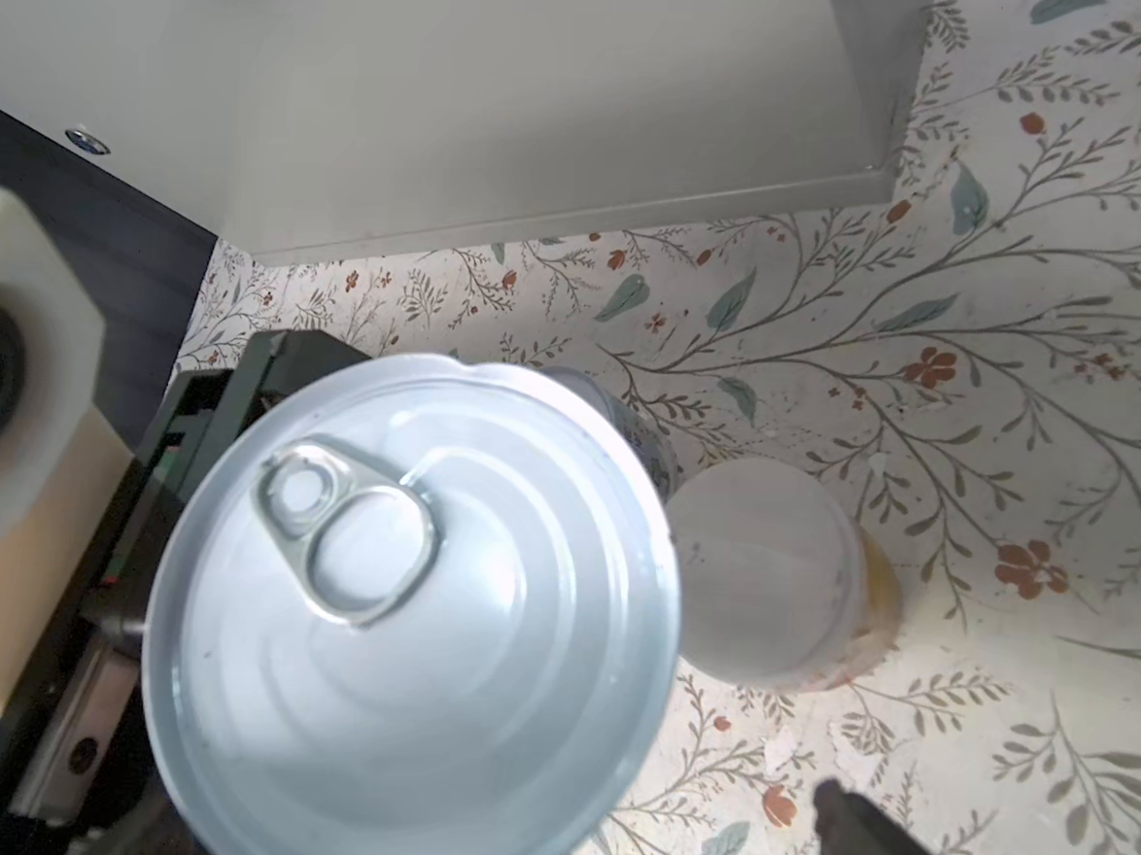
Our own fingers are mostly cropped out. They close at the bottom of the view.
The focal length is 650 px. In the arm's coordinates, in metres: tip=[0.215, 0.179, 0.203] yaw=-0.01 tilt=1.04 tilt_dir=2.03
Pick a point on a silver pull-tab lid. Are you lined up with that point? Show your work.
Silver pull-tab lid: at (408, 634)
Spot straight below the gripper: (829, 785)
Gap right in the image ≈ -0.003 m
Gap up in the image ≈ 0.024 m
Image right, in the arm's axes = (cos(yaw), sin(yaw)) = (cos(-0.01), sin(-0.01)) = (1.000, -0.010)
Image up, in the arm's axes = (-sin(yaw), cos(yaw)) = (0.010, 1.000)
Move = gap right × image right + gap up × image up = -0.003 × (1.000, -0.010) + 0.024 × (0.010, 1.000) = (-0.003, 0.024) m
Goal = tip + move = (0.215, 0.179) + (-0.003, 0.024) = (0.212, 0.203) m
Distance to move = √((-0.003)² + 0.024²) = 0.024 m
Lined up (within 0.02 m)? 0.024 ≥ 0.02, so no
